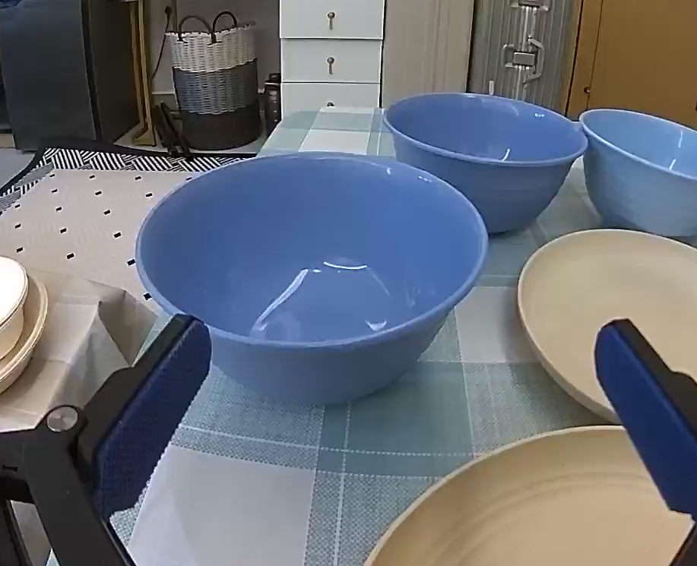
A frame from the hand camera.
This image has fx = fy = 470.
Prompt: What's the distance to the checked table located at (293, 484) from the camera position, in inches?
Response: I'd say 9.4 in.

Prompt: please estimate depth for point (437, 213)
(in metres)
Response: Its depth is about 0.293 m.

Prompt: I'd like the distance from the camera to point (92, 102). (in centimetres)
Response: Its depth is about 180.5 cm.

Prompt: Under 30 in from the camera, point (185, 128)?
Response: No

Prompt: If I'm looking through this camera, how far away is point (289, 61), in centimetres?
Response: Estimated at 175.5 cm.

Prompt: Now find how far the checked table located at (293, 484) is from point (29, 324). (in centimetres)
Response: I get 36.1 cm.

